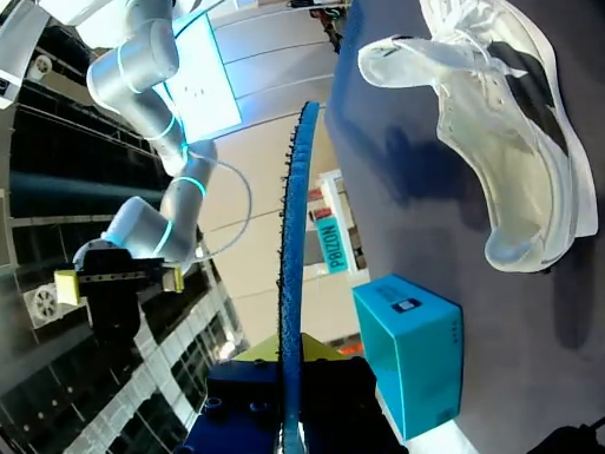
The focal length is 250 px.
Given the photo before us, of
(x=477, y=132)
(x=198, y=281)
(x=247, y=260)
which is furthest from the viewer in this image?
(x=198, y=281)

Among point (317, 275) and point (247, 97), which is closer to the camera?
point (247, 97)

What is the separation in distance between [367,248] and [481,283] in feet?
2.15

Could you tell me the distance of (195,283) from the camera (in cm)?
678.9

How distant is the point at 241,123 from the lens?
186.3cm

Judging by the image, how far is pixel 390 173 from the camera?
1.814 feet

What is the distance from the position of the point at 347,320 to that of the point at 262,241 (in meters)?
1.33

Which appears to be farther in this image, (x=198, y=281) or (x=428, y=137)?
(x=198, y=281)

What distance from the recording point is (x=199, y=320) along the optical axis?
6537 millimetres

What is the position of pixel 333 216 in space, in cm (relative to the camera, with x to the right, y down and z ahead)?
(22.2, -7.7, 179.9)

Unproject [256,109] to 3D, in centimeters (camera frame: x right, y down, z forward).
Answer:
(-40.3, -106.8, 204.6)

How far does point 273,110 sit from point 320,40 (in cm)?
102.3

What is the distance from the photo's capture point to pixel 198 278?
22.961 feet

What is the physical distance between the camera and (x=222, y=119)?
1.81 m

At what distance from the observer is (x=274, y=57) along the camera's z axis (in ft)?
6.80

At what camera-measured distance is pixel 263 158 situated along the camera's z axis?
7.149 feet

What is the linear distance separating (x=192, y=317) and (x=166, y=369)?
1.83 metres

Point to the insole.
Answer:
[294,293]
